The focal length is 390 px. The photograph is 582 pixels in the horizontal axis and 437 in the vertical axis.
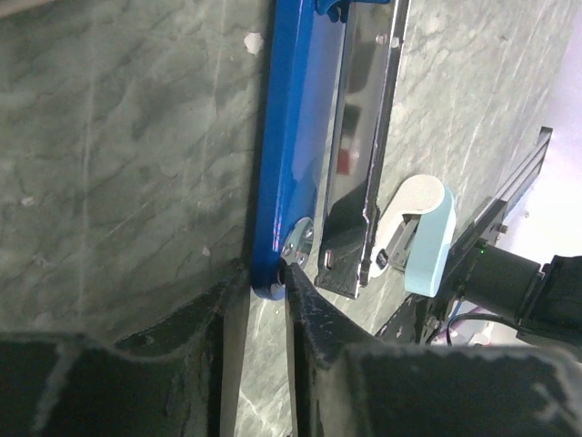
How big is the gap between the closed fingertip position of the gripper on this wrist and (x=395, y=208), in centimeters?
11.1

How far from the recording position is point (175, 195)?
117mm

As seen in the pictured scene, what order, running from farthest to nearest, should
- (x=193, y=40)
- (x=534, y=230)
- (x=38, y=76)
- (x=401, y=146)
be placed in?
1. (x=534, y=230)
2. (x=401, y=146)
3. (x=193, y=40)
4. (x=38, y=76)

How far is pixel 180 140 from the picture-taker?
11.2cm

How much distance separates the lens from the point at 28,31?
7.6 centimetres

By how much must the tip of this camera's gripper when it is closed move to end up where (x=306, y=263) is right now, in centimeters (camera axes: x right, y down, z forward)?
(1.7, 0.1, 1.8)

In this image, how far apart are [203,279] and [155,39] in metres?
0.078

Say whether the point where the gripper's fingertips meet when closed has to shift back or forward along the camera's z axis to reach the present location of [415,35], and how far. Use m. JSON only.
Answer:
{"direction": "forward", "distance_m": 0.039}

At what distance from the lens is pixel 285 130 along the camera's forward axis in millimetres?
127

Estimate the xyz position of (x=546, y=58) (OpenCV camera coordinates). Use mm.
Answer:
(259, -162, 402)

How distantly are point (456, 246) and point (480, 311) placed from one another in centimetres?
8.6

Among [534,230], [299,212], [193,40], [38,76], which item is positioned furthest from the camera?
[534,230]

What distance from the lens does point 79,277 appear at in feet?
0.335

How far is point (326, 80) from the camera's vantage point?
13.8cm

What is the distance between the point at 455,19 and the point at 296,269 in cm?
17.6

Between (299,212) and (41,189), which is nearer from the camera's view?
(41,189)

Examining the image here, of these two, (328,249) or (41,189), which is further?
(328,249)

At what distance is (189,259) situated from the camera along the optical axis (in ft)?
0.426

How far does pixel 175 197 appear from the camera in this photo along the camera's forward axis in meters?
0.117

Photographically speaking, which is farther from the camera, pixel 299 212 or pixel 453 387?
pixel 299 212

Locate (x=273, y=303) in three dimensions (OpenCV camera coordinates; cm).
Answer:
(-0.8, 3.8, 17.7)

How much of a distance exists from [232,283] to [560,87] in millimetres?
594

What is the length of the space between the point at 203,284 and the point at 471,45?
22.0 cm

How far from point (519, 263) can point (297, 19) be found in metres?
0.355

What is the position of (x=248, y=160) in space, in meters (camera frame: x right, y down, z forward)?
(-0.015, -0.020, 0.135)

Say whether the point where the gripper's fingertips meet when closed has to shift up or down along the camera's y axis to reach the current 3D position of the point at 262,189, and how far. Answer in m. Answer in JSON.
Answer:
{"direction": "up", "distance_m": 0.028}

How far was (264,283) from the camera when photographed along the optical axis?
14.8 centimetres
